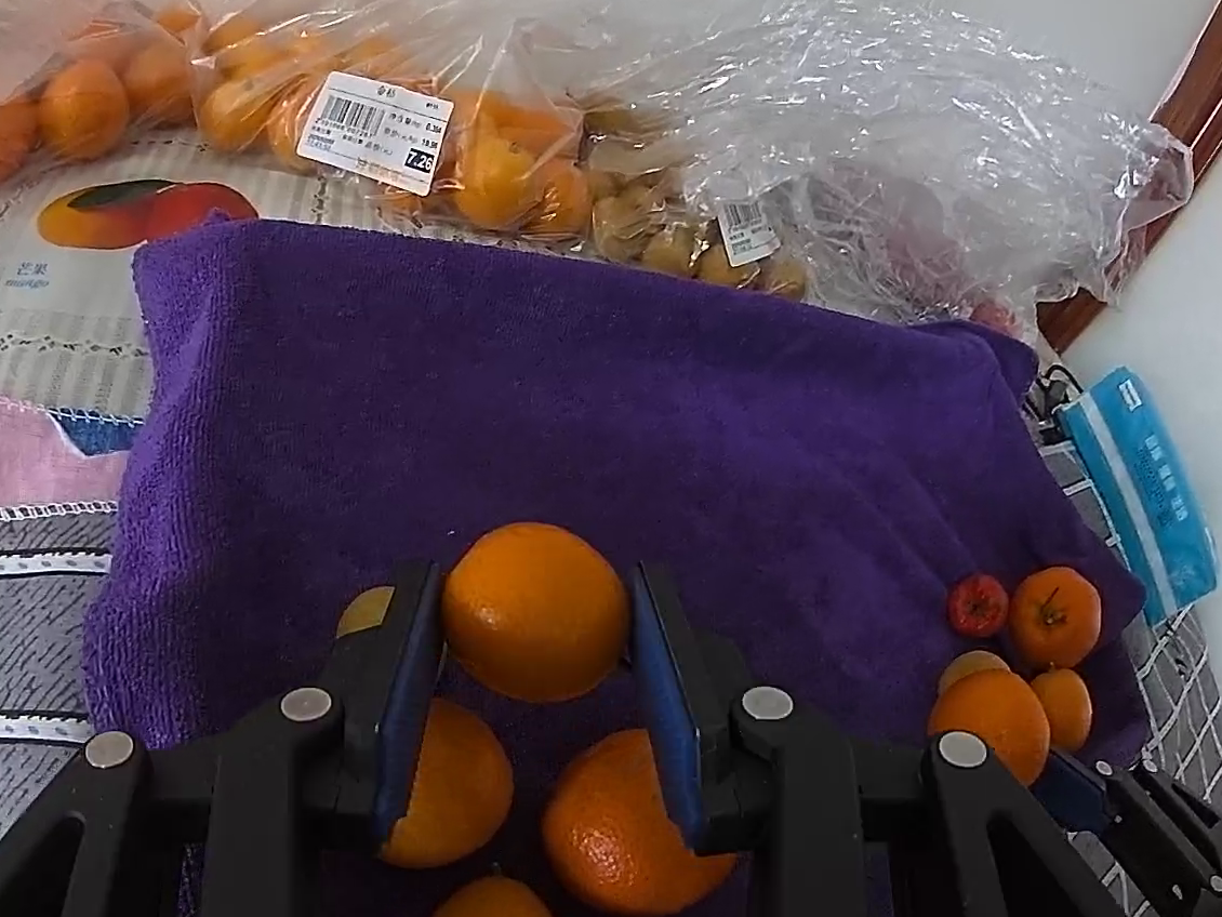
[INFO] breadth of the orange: 32 mm.
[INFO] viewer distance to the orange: 102 mm.
